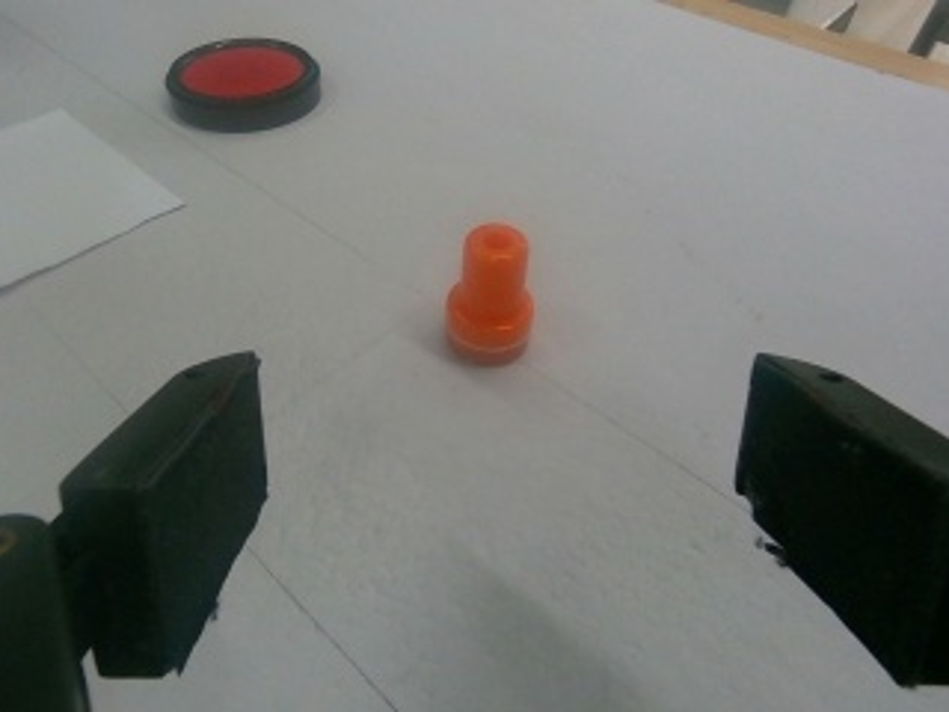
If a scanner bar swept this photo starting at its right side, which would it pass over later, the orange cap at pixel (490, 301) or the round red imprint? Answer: The round red imprint
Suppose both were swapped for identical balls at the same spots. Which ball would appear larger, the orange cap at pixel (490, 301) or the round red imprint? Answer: The orange cap
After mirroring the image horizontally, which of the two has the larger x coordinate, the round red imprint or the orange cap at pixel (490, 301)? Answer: The round red imprint
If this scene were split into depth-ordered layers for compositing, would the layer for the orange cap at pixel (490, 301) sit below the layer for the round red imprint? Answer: No
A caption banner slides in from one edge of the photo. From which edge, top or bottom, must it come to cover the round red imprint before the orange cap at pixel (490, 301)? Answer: Top
